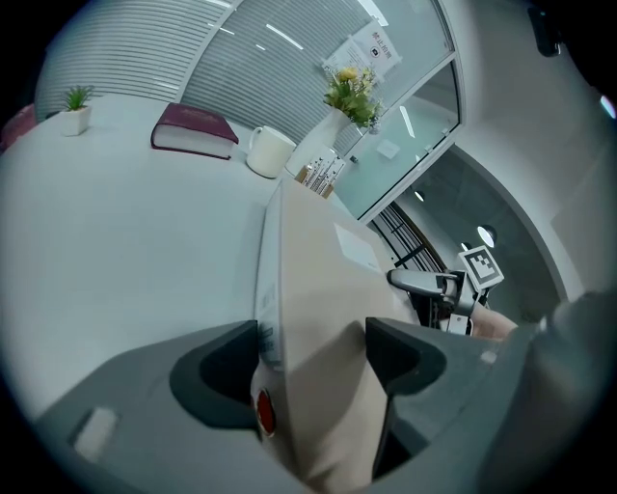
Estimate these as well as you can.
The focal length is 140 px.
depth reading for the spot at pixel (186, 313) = 8.1 cm
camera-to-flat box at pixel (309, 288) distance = 8.9 cm
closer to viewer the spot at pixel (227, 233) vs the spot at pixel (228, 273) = the spot at pixel (228, 273)
